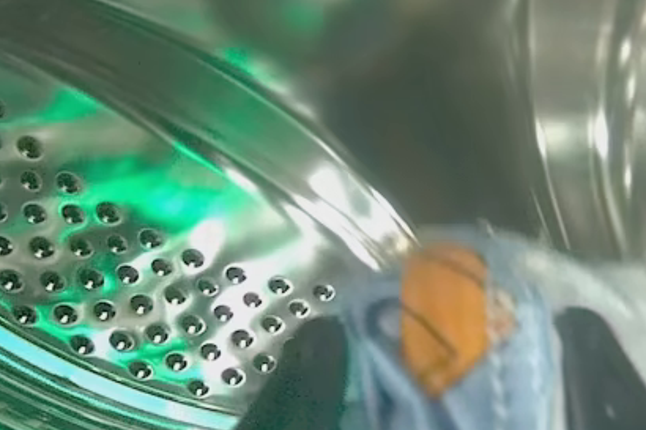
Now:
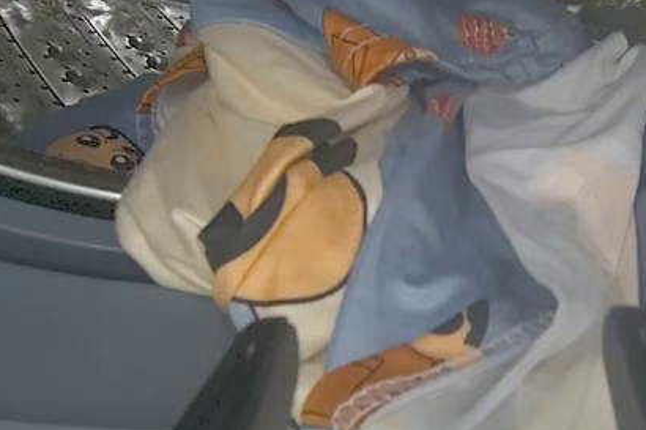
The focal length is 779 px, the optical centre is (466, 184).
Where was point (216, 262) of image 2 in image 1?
out of view
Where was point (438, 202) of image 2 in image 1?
out of view
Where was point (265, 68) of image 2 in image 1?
out of view
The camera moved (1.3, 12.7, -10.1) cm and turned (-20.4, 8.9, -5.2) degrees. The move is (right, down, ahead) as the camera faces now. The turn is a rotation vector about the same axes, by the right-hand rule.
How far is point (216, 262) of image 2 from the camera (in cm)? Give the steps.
Match in image 1: out of view, so can't triangulate
Estimated depth ~ 17.8 cm
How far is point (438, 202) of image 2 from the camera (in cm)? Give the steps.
Match in image 1: out of view, so can't triangulate
Estimated depth ~ 18.6 cm
